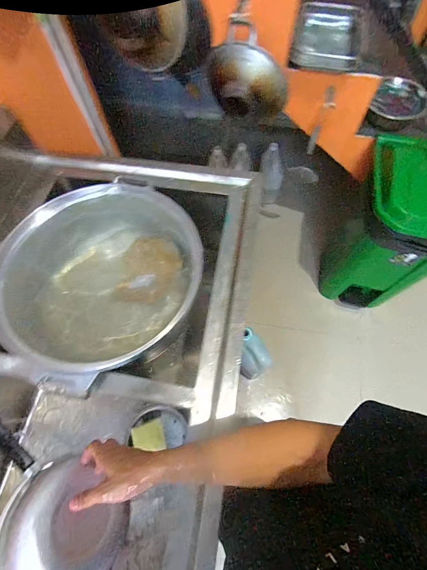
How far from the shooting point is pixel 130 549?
2.198 feet

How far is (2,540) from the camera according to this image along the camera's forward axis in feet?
1.266

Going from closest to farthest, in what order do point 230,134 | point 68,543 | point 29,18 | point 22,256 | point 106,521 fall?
point 68,543 → point 106,521 → point 22,256 → point 29,18 → point 230,134

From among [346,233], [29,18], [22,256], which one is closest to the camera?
[22,256]

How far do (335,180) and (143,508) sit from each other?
1.340 meters

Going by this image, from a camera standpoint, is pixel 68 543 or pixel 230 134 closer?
pixel 68 543

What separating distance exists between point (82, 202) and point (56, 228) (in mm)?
89

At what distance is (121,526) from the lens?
44.8cm

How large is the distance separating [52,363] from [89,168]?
0.545 metres

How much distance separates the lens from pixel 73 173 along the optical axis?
0.778 m

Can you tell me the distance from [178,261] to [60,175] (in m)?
0.397

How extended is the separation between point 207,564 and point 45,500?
0.867ft

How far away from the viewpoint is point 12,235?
25.28 inches

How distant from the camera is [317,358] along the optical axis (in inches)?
65.18

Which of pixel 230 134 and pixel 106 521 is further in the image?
pixel 230 134

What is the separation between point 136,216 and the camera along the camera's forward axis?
74.0 cm

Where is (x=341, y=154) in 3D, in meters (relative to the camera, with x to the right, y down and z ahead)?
(0.504, -0.516, 1.103)

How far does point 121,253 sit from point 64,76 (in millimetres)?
654

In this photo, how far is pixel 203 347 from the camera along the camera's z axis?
587mm

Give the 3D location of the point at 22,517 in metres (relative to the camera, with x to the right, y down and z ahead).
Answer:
(-0.266, 0.323, 0.389)

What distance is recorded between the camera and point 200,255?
2.106 ft

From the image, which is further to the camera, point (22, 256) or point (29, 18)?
point (29, 18)

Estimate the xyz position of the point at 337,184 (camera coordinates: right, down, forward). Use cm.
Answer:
(54.3, -44.1, 122.6)
